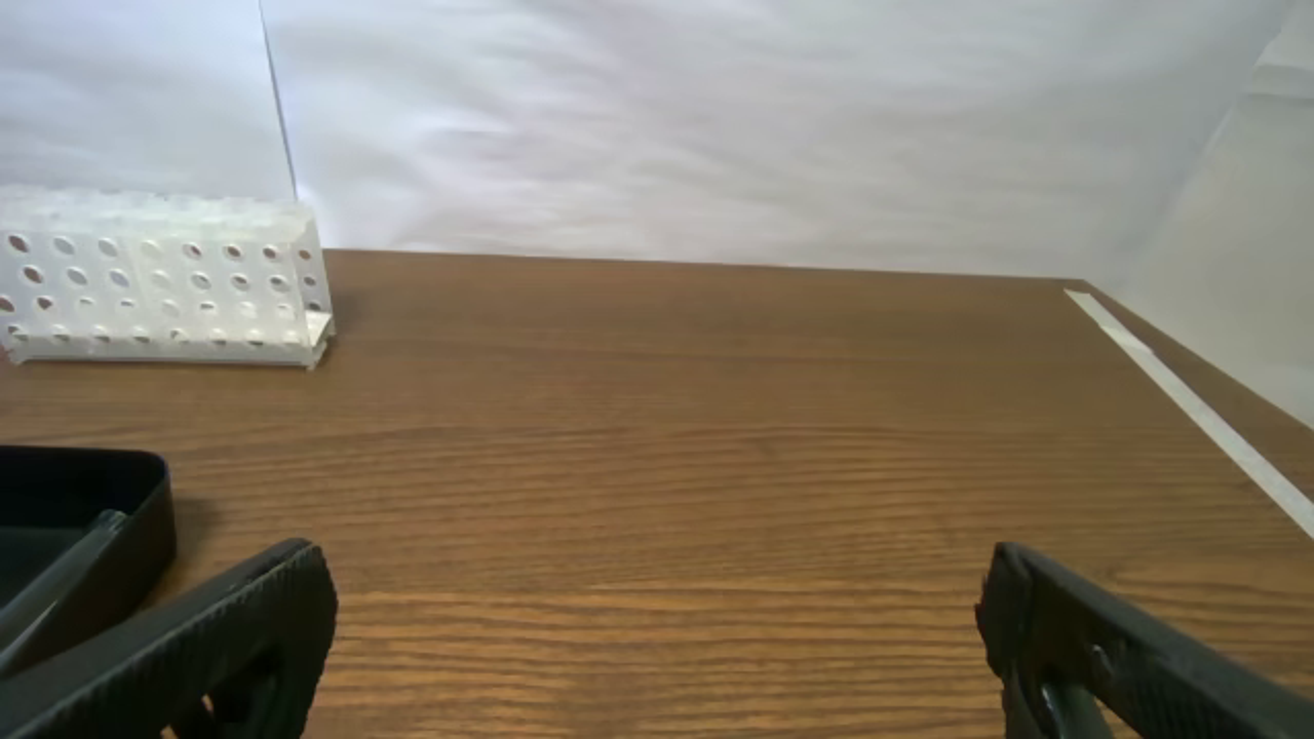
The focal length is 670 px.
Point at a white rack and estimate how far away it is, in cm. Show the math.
Position in the image: (148, 278)
Edge pixels: (165, 360), (168, 198)
Span in pixels = √((168 − 165)² + (360 − 198)²) = 162 px
Physical span ≈ 10.2 cm
Distance from the camera = focal length × physical span ÷ span in pixels = 670 × 10.2 ÷ 162 = 42.2 cm
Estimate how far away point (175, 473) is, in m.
0.348
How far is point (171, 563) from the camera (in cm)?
30.0
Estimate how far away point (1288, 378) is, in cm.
58.5
